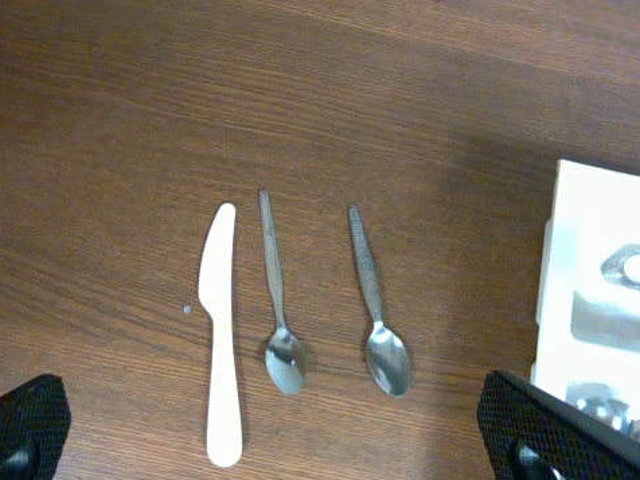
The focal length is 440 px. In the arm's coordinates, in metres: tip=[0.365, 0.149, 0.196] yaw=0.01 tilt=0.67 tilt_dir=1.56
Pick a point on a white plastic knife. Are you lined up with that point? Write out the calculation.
White plastic knife: at (214, 277)
Going straight down, the gripper lands at: (268, 356)
Gap right in the image ≈ -0.038 m
Gap up in the image ≈ 0.052 m
Image right, in the arm's axes = (cos(yaw), sin(yaw)) = (cos(0.01), sin(0.01)) = (1.000, 0.010)
Image up, in the arm's axes = (-sin(yaw), cos(yaw)) = (-0.010, 1.000)
Move = gap right · image right + gap up · image up = -0.038 · (1.000, 0.010) + 0.052 · (-0.010, 1.000) = (-0.039, 0.052) m
Goal = tip + move = (0.365, 0.149) + (-0.039, 0.052) = (0.326, 0.201) m
Length of the move = √((-0.039)² + 0.052²) = 0.065 m
Lined up (within 0.02 m)? 0.065 ≥ 0.02, so no
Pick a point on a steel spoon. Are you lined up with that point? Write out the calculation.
Steel spoon: at (387, 356)
Going straight down, the gripper lands at: (268, 356)
Gap right in the image ≈ 0.081 m
Gap up in the image ≈ 0.000 m
Image right, in the arm's axes = (cos(yaw), sin(yaw)) = (cos(0.01), sin(0.01)) = (1.000, 0.010)
Image up, in the arm's axes = (-sin(yaw), cos(yaw)) = (-0.010, 1.000)
Move = gap right · image right + gap up · image up = 0.081 · (1.000, 0.010) + 0.000 · (-0.010, 1.000) = (0.081, 0.001) m
Goal = tip + move = (0.365, 0.149) + (0.081, 0.001) = (0.446, 0.150) m
Length of the move = √(0.081² + 0.001²) = 0.081 m
Lined up (within 0.02 m)? 0.081 ≥ 0.02, so no
